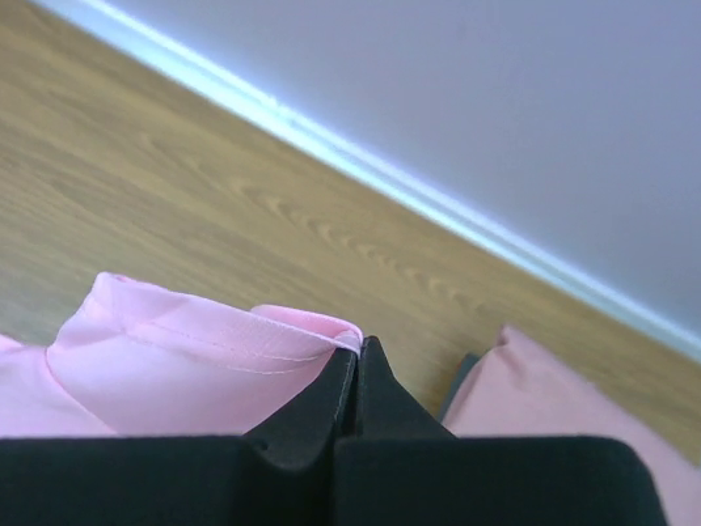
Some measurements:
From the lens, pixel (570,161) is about 39.0 centimetres away.
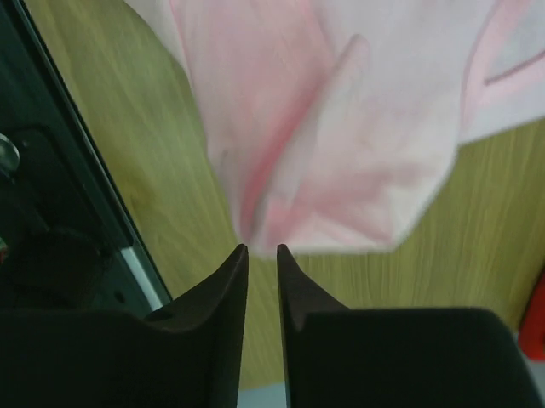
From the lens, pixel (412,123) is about 22.3 centimetres away.
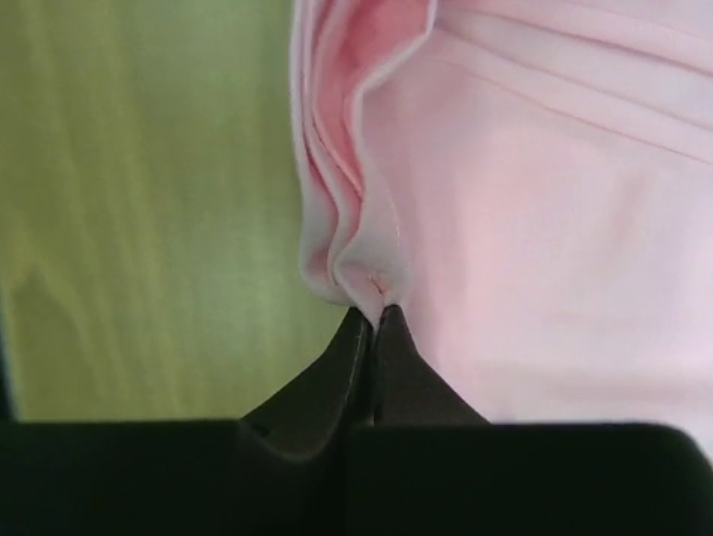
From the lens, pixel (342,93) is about 17.7 centimetres away.
